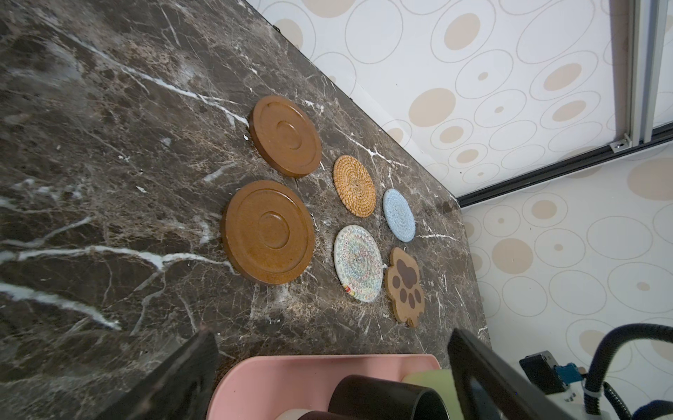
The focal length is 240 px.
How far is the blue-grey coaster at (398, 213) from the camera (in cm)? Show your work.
Physical span: about 10.6 cm
Edges: (387, 190), (410, 240)
Apparent span = sqrt((410 - 387)^2 + (240 - 190)^2) = 55 px
Depth = focal length * physical span / apparent span = 240 * 10.6 / 55 = 46.3 cm
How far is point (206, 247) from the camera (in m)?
0.21
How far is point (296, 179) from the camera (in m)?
0.32
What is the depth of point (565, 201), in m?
0.68
